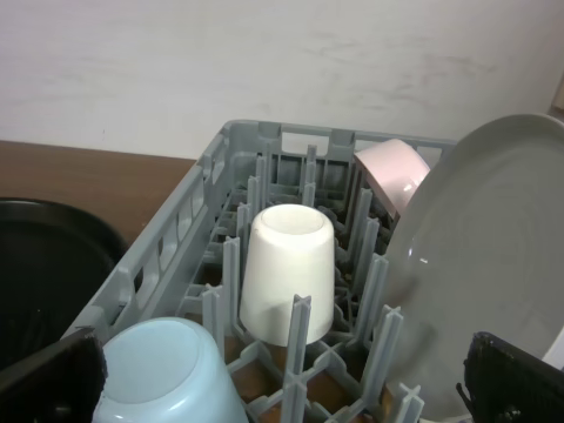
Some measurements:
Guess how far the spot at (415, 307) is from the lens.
about 29.5cm
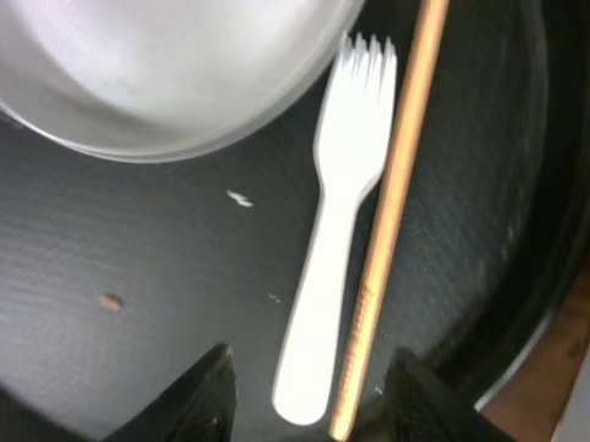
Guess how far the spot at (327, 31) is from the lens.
about 14.7cm
